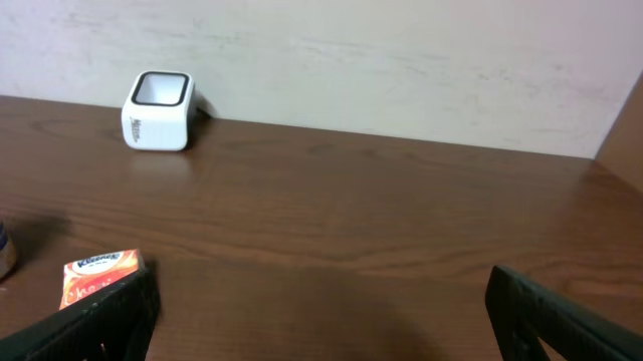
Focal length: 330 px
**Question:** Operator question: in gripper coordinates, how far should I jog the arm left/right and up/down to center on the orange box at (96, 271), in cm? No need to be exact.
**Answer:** Left 17 centimetres / down 10 centimetres

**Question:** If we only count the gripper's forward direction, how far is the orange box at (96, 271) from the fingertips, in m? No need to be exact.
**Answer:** Roughly 0.12 metres

